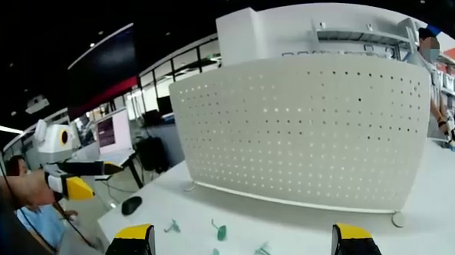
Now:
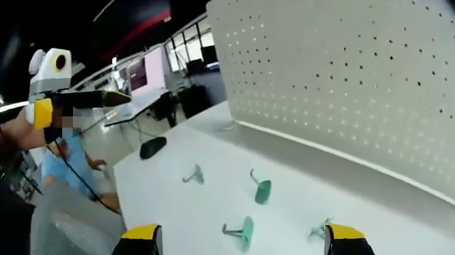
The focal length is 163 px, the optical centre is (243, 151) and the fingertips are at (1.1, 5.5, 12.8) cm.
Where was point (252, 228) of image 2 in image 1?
out of view
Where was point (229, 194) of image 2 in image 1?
[199, 237]
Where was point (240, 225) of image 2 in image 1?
[210, 254]
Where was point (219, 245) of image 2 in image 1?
out of view
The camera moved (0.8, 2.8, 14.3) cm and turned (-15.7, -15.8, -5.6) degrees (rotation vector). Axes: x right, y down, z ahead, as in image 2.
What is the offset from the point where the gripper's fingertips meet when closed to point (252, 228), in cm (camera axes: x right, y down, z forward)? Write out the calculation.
Match in image 1: out of view, so can't triangulate
Depth by eye ≈ 20.1 cm
Right of the camera ≈ 1.2 cm
Down from the camera ≈ 10.3 cm
Offset = (right, down, depth) − fingertips = (1.2, 10.3, 20.1) − (1.1, 5.5, 12.8) = (0.1, 4.8, 7.3) cm
If I closed now, would that point be between the fingertips? no
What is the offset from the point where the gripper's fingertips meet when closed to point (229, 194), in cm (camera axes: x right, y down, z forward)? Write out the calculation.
Match in image 1: (199, 237)
Lens distortion: too large to triangulate
Depth by eye ≈ 26.6 cm
Right of the camera ≈ -2.2 cm
Down from the camera ≈ 7.2 cm
Offset = (right, down, depth) − fingertips = (-2.2, 7.2, 26.6) − (1.1, 5.5, 12.8) = (-3.3, 1.7, 13.8) cm
If I closed now, would that point be between the fingertips? no
